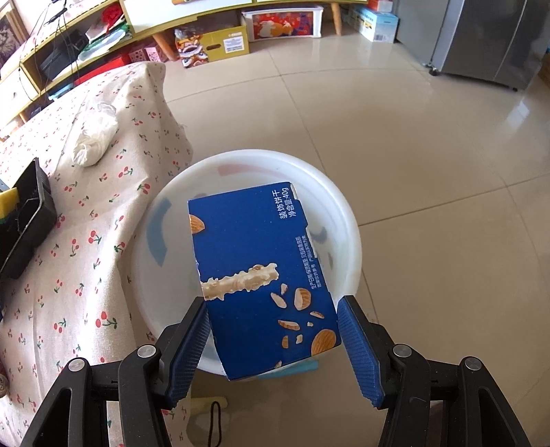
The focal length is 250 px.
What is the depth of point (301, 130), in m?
0.640
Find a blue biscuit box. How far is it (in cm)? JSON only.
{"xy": [261, 272], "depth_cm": 11.5}
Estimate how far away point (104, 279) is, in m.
0.152
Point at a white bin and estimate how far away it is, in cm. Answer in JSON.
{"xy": [347, 220], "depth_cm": 18.5}
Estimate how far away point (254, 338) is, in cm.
10.6
